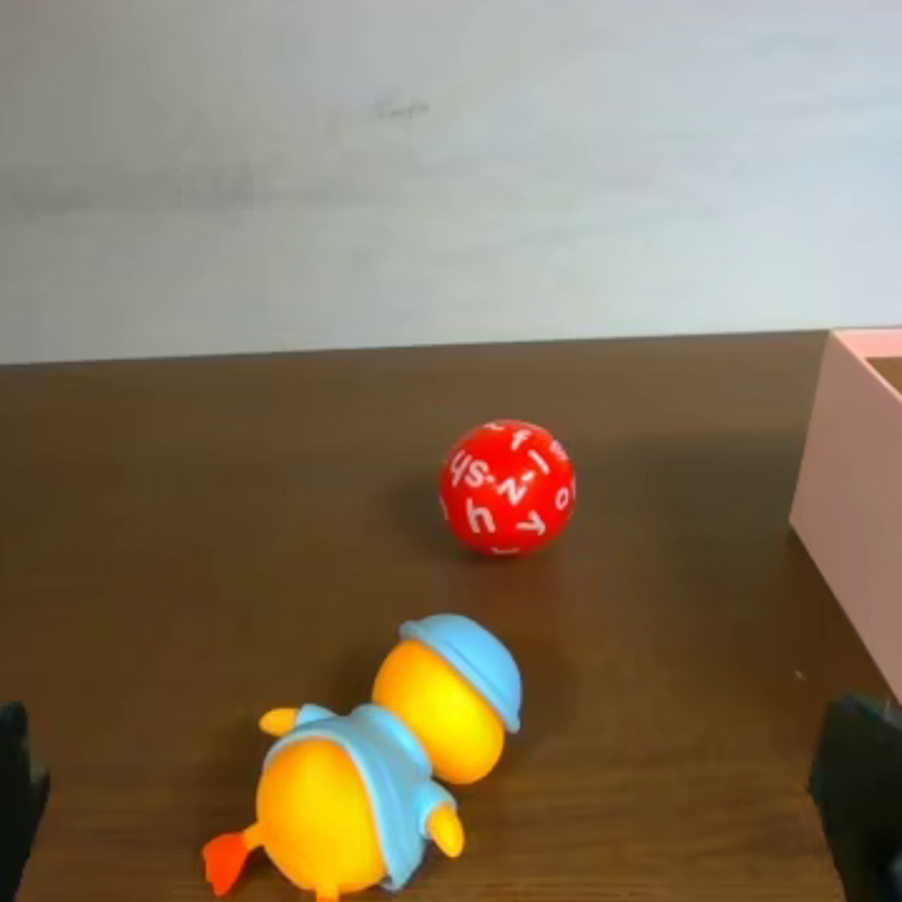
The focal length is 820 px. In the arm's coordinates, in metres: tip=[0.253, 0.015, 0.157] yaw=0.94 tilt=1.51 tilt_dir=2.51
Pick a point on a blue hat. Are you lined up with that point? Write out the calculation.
Blue hat: at (463, 641)
Going straight down, the gripper lands: below the image
Error right in the image ≈ 0.006 m
Error up in the image ≈ 0.150 m
Image right, in the arm's axes = (cos(yaw), sin(yaw)) = (cos(0.94), sin(0.94)) = (0.590, 0.808)
Image up, in the arm's axes = (-sin(yaw), cos(yaw)) = (-0.808, 0.590)
Move = error right × image right + error up × image up = 0.006 × (0.590, 0.808) + 0.150 × (-0.808, 0.590) = (-0.118, 0.093) m
New position = tip + move = (0.253, 0.015) + (-0.118, 0.093) = (0.135, 0.108) m
Distance to move = √((-0.118)² + 0.093²) = 0.150 m
Lined up (within 0.02 m)? 0.150 ≥ 0.02, so no
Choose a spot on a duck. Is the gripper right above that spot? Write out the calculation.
Duck: at (350, 797)
Going straight down, the gripper lands: below the image
Error right in the image ≈ -0.029 m
Error up in the image ≈ 0.091 m
Image right, in the arm's axes = (cos(yaw), sin(yaw)) = (cos(0.94), sin(0.94)) = (0.590, 0.808)
Image up, in the arm's axes = (-sin(yaw), cos(yaw)) = (-0.808, 0.590)
Move = error right × image right + error up × image up = -0.029 × (0.590, 0.808) + 0.091 × (-0.808, 0.590) = (-0.091, 0.030) m
New position = tip + move = (0.253, 0.015) + (-0.091, 0.030) = (0.162, 0.045) m
Distance to move = √((-0.091)² + 0.030²) = 0.096 m
Lined up (within 0.02 m)? 0.096 ≥ 0.02, so no
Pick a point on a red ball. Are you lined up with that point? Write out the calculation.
Red ball: at (508, 486)
Going straight down, the gripper lands: below the image
Error right in the image ≈ 0.029 m
Error up in the image ≈ 0.248 m
Image right, in the arm's axes = (cos(yaw), sin(yaw)) = (cos(0.94), sin(0.94)) = (0.590, 0.808)
Image up, in the arm's axes = (-sin(yaw), cos(yaw)) = (-0.808, 0.590)
Move = error right × image right + error up × image up = 0.029 × (0.590, 0.808) + 0.248 × (-0.808, 0.590) = (-0.183, 0.170) m
New position = tip + move = (0.253, 0.015) + (-0.183, 0.170) = (0.070, 0.185) m
Distance to move = √((-0.183)² + 0.170²) = 0.250 m
Lined up (within 0.02 m)? 0.250 ≥ 0.02, so no
